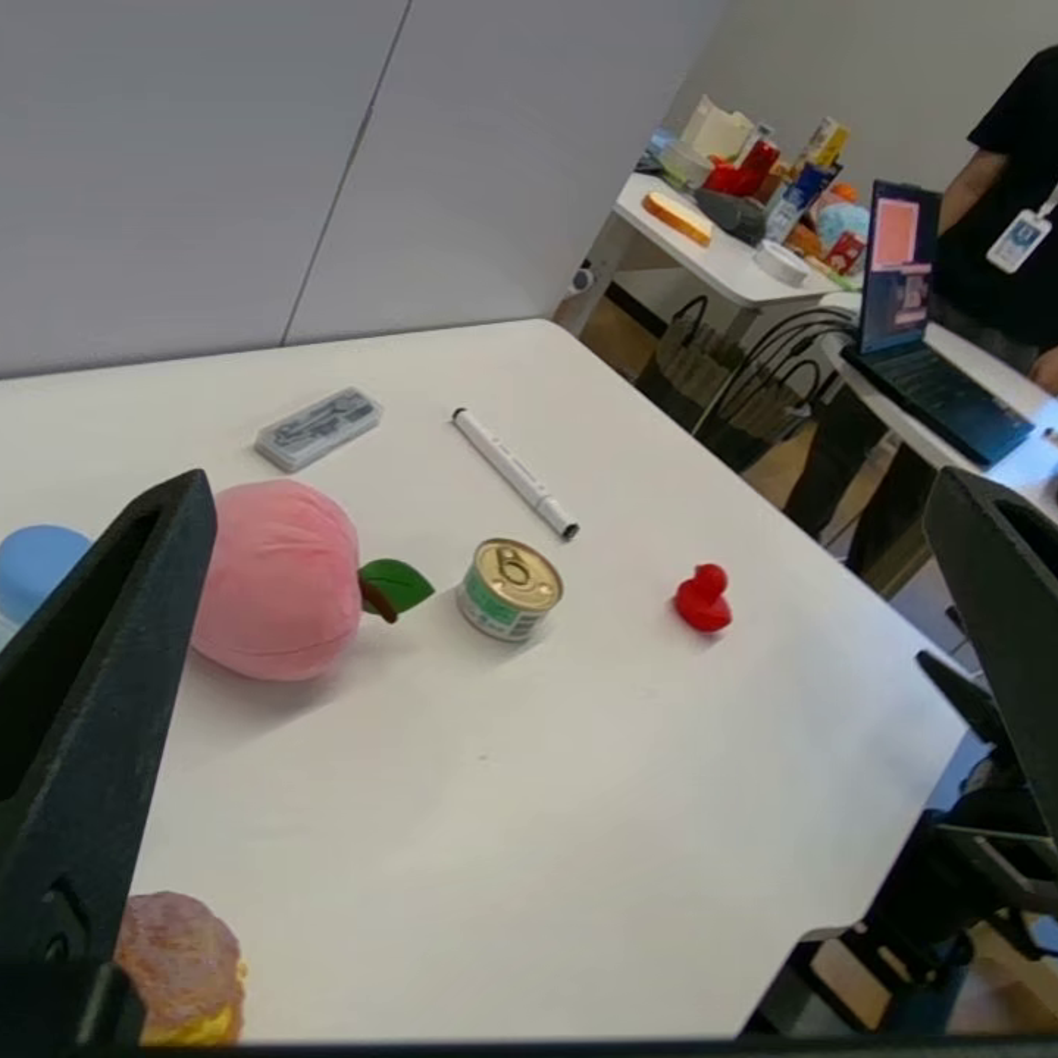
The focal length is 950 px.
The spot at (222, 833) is 0 centimeters above the work surface.
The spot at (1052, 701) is 37 centimeters above the work surface.
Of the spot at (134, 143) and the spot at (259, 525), the spot at (259, 525) is lower.
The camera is 41 centimeters above the work surface.
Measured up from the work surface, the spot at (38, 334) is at 3 centimeters.
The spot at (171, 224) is 11 centimeters above the work surface.
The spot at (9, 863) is 34 centimeters above the work surface.
